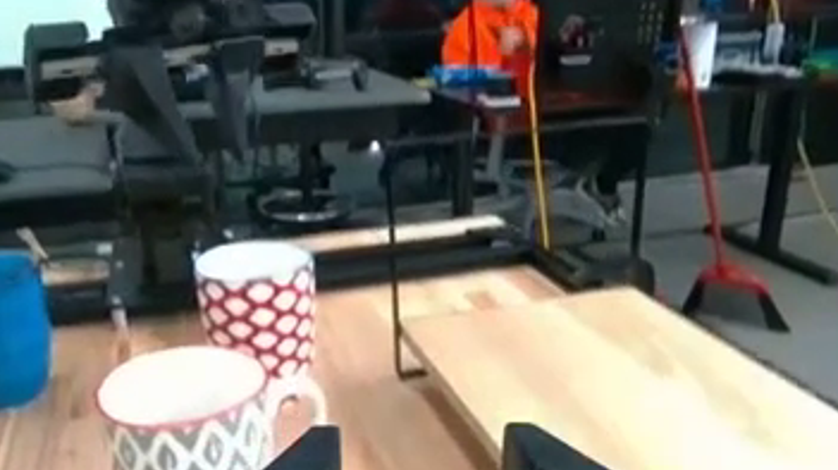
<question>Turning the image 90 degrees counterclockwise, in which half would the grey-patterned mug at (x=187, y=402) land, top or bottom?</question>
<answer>bottom</answer>
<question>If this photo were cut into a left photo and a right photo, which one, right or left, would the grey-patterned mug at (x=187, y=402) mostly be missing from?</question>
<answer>right</answer>
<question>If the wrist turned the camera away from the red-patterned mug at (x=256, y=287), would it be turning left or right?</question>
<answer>right</answer>
